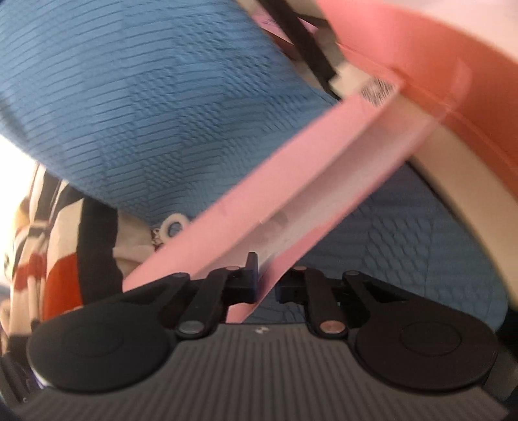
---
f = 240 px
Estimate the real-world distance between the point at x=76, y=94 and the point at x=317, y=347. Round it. 13 inches
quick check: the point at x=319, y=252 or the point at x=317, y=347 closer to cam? The point at x=317, y=347
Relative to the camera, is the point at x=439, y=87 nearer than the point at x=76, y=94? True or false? True
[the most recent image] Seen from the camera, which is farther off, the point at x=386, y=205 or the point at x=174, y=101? The point at x=174, y=101
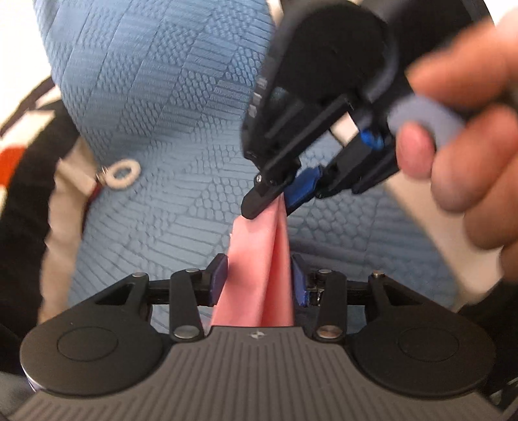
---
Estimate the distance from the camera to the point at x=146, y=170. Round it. 13 inches
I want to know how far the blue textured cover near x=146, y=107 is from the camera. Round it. 13 inches
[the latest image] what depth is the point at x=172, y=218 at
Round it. 10 inches
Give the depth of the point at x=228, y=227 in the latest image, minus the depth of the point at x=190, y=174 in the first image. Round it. -4 inches
